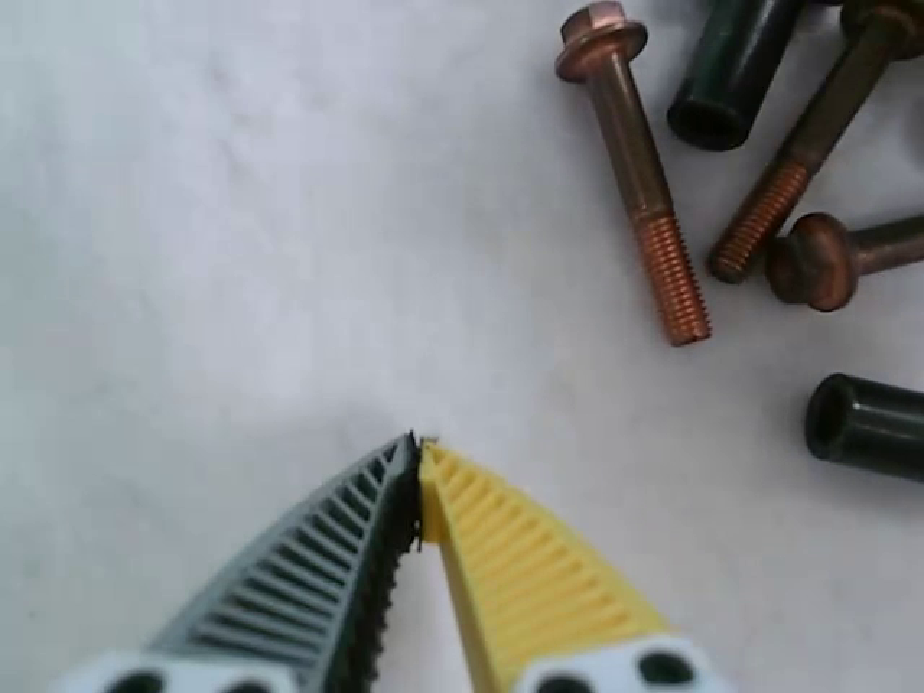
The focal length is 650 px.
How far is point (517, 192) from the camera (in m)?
0.153
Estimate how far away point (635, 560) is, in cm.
13.7
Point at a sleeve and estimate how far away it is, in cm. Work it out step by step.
Location: (866, 422)
Edge pixels: (860, 467), (879, 382)
Span in pixels = √((879 − 860)² + (467 − 382)²) = 87 px
Real span ≈ 1.7 cm
Depth = focal length × real span ÷ span in pixels = 650 × 1.7 ÷ 87 = 12.7 cm
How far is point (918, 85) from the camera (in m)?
0.149
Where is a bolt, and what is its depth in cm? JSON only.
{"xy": [635, 173], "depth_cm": 14.1}
